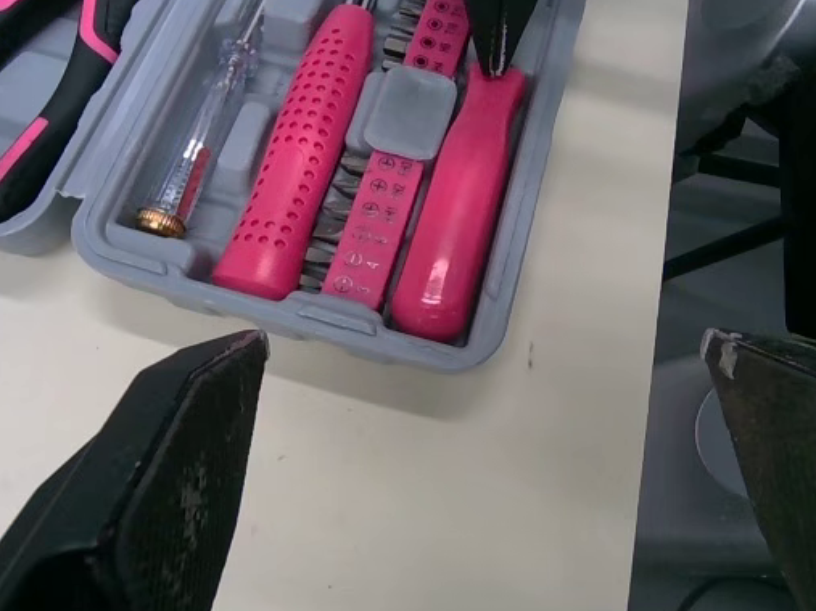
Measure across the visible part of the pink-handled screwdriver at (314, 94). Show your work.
Physical size ≈ 2.0 cm
Opposite edges: (292, 85), (353, 110)
Apparent size = sqrt((353 - 292)^2 + (110 - 85)^2) = 66 px
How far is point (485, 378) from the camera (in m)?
0.179
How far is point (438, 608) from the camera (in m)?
0.159
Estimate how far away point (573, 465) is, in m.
0.173
